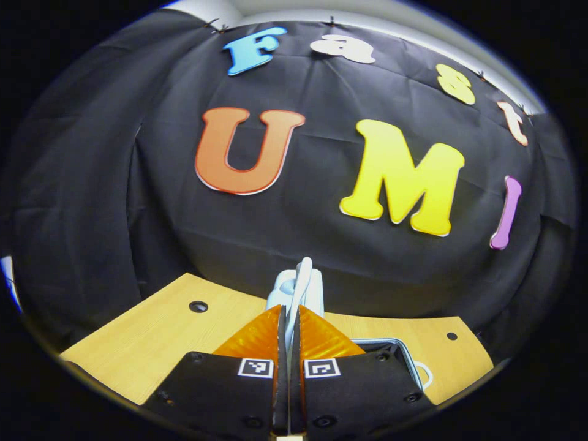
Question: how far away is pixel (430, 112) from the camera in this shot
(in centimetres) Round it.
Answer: 38 cm.

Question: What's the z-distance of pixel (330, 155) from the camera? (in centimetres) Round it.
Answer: Approximately 45 cm.

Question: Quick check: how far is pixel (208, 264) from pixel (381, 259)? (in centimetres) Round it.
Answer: Just about 50 cm.

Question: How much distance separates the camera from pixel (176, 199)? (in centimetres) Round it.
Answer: Estimated at 51 cm.

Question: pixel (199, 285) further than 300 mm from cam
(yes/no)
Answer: Yes

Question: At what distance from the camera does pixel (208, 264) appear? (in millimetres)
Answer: 549 mm, roughly.

